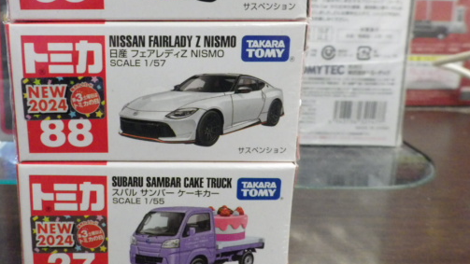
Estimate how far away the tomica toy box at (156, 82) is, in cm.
13.8
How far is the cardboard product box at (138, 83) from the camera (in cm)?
13.8
